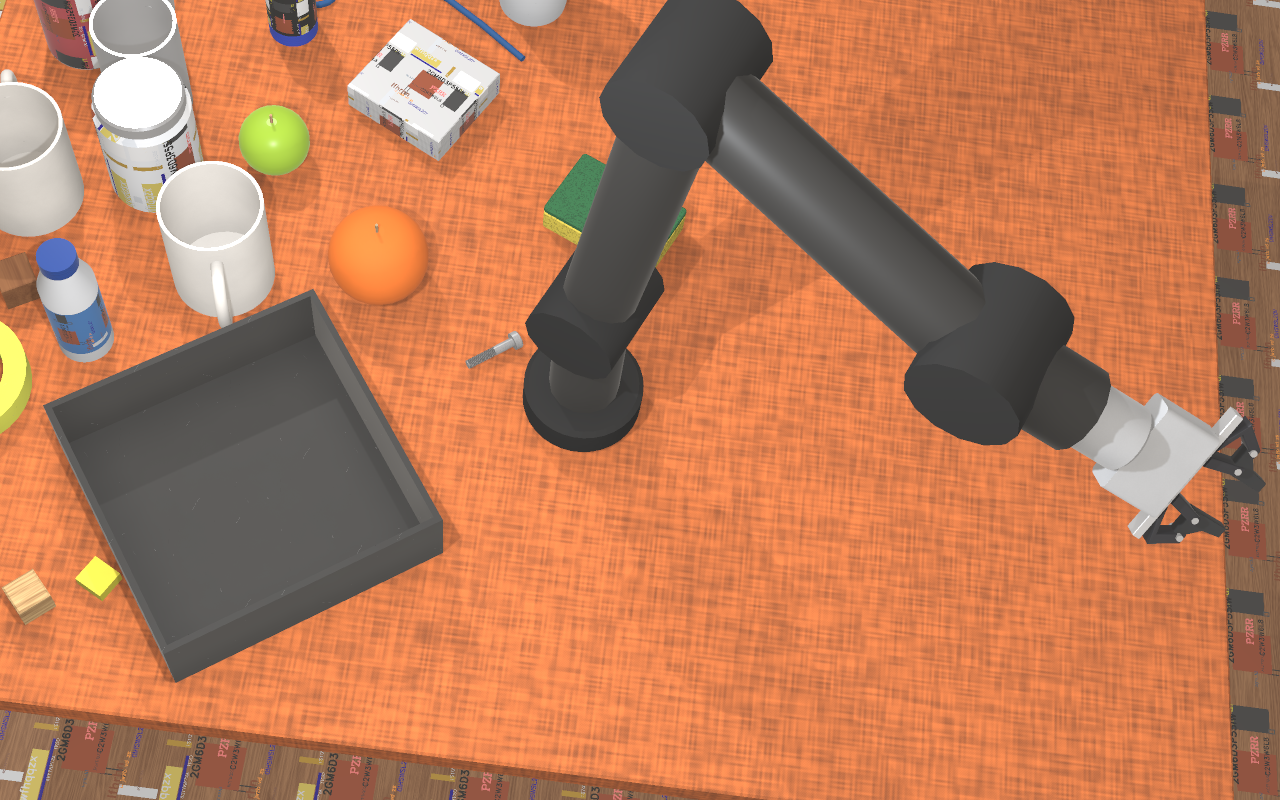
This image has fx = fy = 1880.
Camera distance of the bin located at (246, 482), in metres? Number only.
1.51

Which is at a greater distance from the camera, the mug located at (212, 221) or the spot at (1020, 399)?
mug located at (212, 221)

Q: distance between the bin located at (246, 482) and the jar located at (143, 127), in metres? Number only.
0.30

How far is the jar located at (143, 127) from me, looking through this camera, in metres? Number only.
1.50

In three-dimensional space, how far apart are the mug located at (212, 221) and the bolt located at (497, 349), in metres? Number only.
0.27

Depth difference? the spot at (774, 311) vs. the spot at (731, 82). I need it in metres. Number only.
0.52

